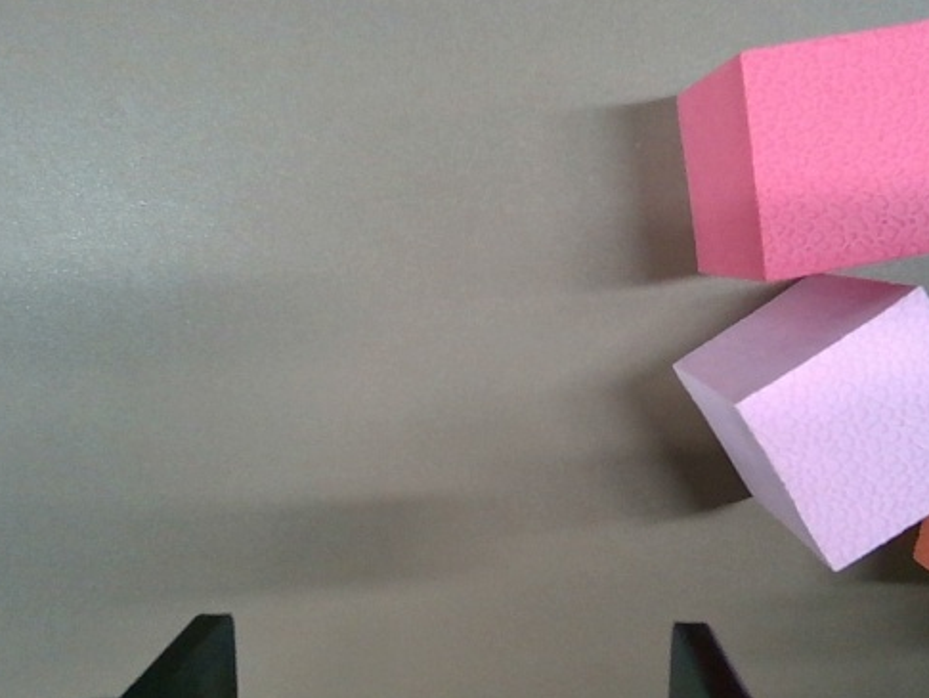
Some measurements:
Question: Moving left or right — which one takes the gripper away from the pink block near x=832, y=150?
A. right
B. left
Answer: B

Question: In the image, which vertical direction moves the gripper away from the pink block near x=832, y=150?
A. up
B. down
Answer: B

